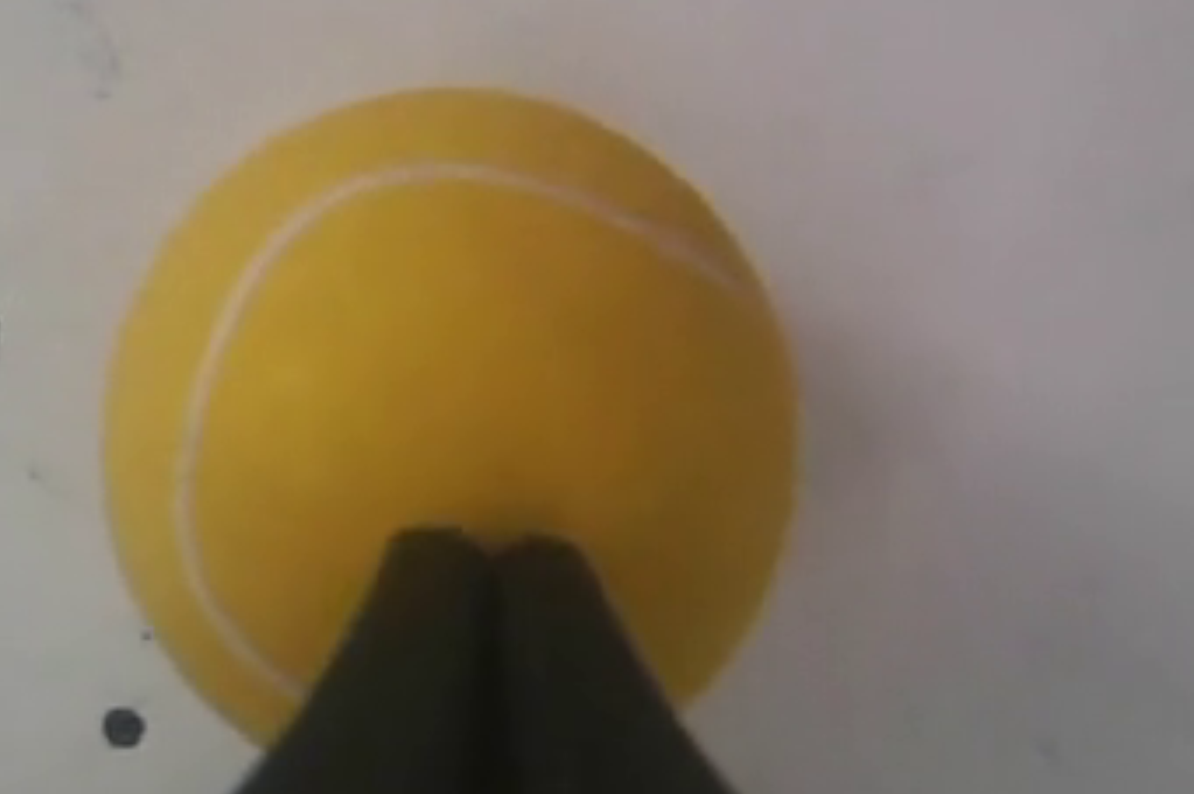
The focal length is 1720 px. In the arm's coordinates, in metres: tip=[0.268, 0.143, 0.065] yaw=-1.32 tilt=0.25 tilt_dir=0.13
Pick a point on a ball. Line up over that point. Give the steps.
Ball: pixel (439, 362)
Going straight down, the gripper lands at: (452, 464)
Error right in the image ≈ -0.003 m
Error up in the image ≈ 0.020 m
Image right, in the arm's axes = (cos(yaw), sin(yaw)) = (cos(-1.32), sin(-1.32)) = (0.248, -0.969)
Image up, in the arm's axes = (-sin(yaw), cos(yaw)) = (0.969, 0.248)
Move = error right · image right + error up · image up = -0.003 · (0.248, -0.969) + 0.020 · (0.969, 0.248) = (0.019, 0.008) m
New position = tip + move = (0.268, 0.143) + (0.019, 0.008) = (0.287, 0.151) m
Distance to move = √(0.019² + 0.008²) = 0.021 m
Lined up before the move (within 0.02 m)? 0.021 ≥ 0.02, so no
